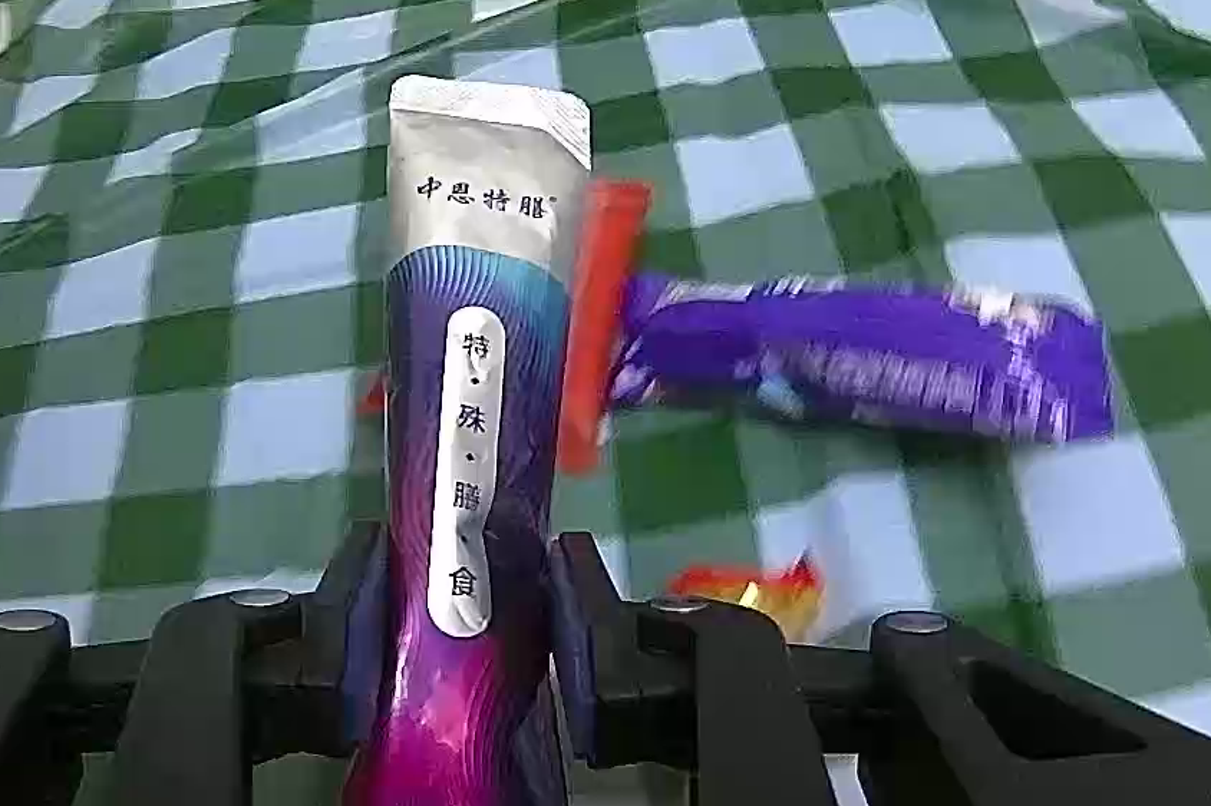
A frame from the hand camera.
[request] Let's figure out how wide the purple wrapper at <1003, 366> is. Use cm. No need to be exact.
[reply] 3cm
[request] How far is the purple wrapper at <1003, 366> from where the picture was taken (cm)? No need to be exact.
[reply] 18cm
